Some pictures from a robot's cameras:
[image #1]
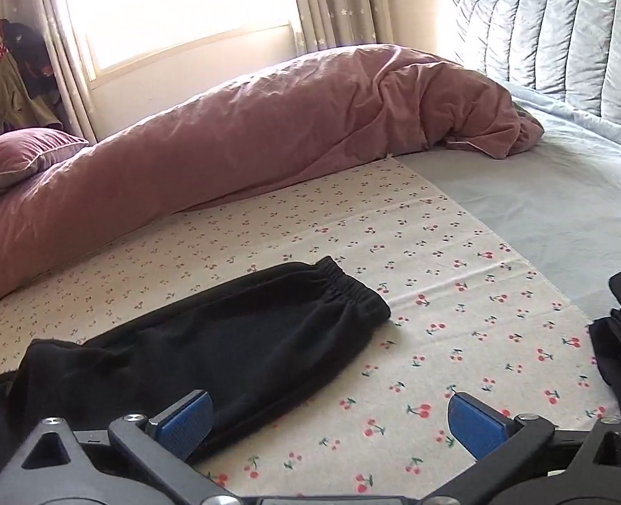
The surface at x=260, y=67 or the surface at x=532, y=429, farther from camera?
The surface at x=260, y=67.
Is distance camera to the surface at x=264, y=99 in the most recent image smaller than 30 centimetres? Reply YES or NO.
NO.
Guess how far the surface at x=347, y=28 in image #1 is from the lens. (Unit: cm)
202.9 centimetres.
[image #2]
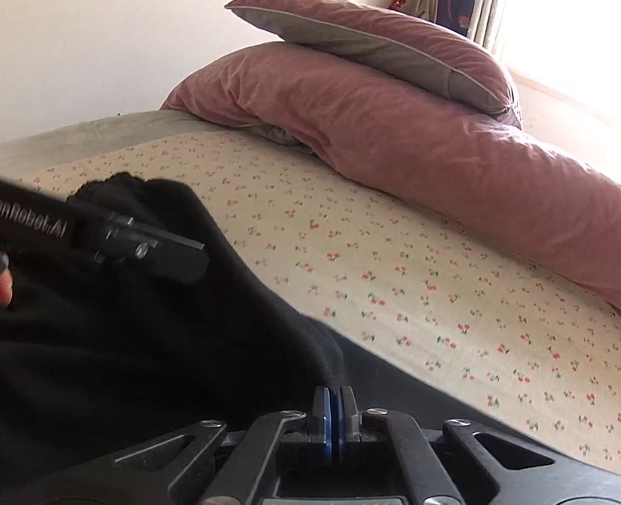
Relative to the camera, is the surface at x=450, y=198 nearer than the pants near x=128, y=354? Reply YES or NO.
NO.
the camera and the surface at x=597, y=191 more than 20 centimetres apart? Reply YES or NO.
YES.
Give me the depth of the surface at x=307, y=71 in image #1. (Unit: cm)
69.2 centimetres.
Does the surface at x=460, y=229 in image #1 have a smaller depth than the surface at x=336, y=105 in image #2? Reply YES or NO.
YES.
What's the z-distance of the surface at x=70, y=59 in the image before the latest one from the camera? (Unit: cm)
180.8 centimetres.
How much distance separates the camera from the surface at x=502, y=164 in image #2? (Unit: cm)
46.9 centimetres.
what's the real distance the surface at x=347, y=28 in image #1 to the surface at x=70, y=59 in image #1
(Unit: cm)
173.4 centimetres.
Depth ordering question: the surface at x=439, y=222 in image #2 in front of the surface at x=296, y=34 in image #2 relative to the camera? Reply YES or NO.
YES.
